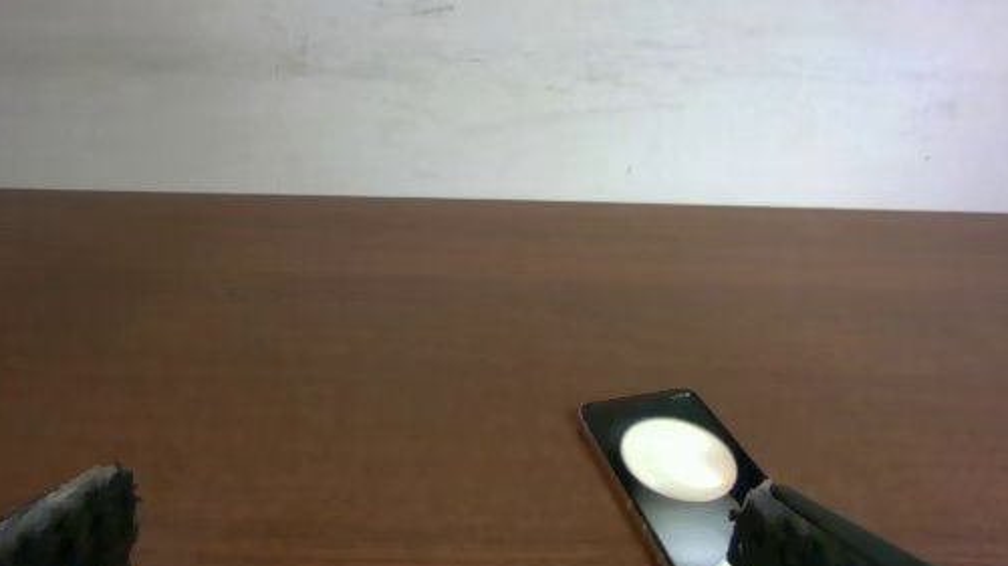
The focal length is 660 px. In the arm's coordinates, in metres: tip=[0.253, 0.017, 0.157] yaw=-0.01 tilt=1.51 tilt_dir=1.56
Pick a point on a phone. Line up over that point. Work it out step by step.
Phone: pixel (686, 474)
Spot straight below the gripper: below the picture
Gap right in the picture ≈ 0.114 m
Gap up in the picture ≈ 0.165 m
Picture right, in the arm's axes = (cos(yaw), sin(yaw)) = (cos(-0.01), sin(-0.01)) = (1.000, -0.010)
Picture up, in the arm's axes = (-sin(yaw), cos(yaw)) = (0.010, 1.000)
Move = gap right * picture right + gap up * picture up = 0.114 * (1.000, -0.010) + 0.165 * (0.010, 1.000) = (0.116, 0.164) m
New position = tip + move = (0.253, 0.017) + (0.116, 0.164) = (0.369, 0.181) m
Distance to move = sqrt(0.116^2 + 0.164^2) = 0.201 m
Lined up to begin with (within 0.02 m)? 0.201 >= 0.02, so no
